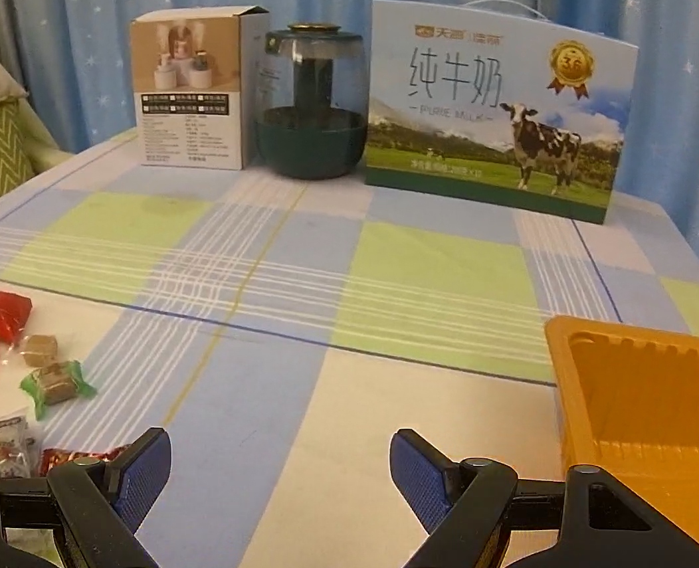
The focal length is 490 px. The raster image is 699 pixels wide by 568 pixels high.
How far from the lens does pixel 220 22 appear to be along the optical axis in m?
0.468

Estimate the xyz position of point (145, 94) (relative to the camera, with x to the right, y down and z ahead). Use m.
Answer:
(-0.228, -0.225, 0.516)

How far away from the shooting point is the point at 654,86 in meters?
0.558

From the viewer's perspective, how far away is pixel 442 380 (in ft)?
0.970

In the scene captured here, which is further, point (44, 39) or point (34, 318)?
point (44, 39)

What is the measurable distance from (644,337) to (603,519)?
198mm

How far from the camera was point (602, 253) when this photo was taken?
1.478 feet

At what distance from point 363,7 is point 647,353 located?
2.279 feet

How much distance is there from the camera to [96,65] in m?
1.054

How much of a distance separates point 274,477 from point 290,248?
0.714 feet

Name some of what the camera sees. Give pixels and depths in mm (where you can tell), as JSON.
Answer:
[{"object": "white product box", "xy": [193, 99], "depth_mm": 516}, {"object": "dark green glass jar", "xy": [310, 115]}, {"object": "orange tray", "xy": [681, 411], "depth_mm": 245}, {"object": "milk carton box", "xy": [495, 115], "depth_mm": 472}]

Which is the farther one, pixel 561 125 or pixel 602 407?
pixel 561 125

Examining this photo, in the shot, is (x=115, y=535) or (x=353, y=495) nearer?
(x=115, y=535)

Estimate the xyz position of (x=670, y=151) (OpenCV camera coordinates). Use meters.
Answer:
(0.468, -0.194, 0.594)

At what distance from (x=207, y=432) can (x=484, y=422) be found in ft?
0.504

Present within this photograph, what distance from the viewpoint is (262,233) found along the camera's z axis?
43.0cm

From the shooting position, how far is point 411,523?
0.214 meters

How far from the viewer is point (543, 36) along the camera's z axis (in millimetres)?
421
